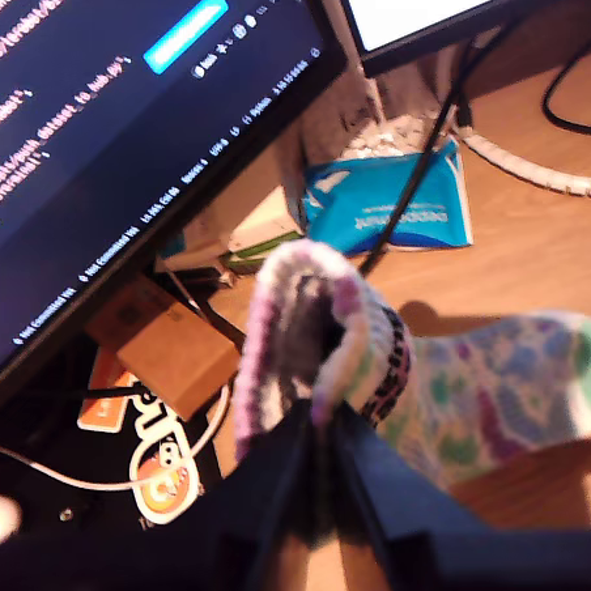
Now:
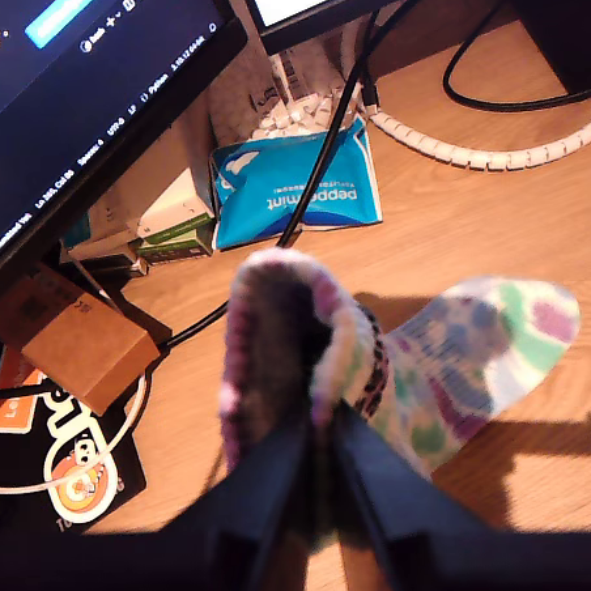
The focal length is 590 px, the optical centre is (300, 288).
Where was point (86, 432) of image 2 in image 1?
[171, 435]
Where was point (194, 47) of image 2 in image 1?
[297, 72]
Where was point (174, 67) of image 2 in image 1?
[277, 91]
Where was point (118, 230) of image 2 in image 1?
[210, 244]
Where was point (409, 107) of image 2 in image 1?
[506, 130]
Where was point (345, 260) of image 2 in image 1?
[432, 282]
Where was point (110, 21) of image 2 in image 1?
[221, 48]
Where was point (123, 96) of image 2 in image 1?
[227, 117]
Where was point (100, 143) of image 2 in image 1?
[203, 162]
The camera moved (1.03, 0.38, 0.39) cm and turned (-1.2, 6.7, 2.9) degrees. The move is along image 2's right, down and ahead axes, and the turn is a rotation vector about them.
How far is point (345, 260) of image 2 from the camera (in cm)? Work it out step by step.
Same point in image 1: (432, 282)
Lens distortion: small
With the camera's turn undone = (432, 282) rotated by (1.2, -6.7, -2.9) degrees = (360, 265)
Shift in x = 360 − 345 = 15 px
Pixels from centre = 360 − 300 = 60 px
Depth = (focal length × move right − pixels from centre × move ahead) ÷ shift = (590 × 1.03 − 60 × 0.39) ÷ 15 = (607.7 − 23.4) ÷ 15 = 584.3 ÷ 15 = 39.0 cm
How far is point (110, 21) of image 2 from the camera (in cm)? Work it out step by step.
Same point in image 1: (221, 48)
Lens distortion: small
With the camera's turn undone = (221, 48) rotated by (1.2, -6.7, -2.9) degrees = (135, 34)
Shift in x = 135 − 110 = 25 px
Pixels from centre = 135 − 300 = -165 px
Depth = (focal length × move right − pixels from centre × move ahead) ÷ shift = (590 × 1.03 − (-165) × 0.39) ÷ 25 = (607.7 − (-64.35)) ÷ 25 = 672.05 ÷ 25 = 26.9 cm
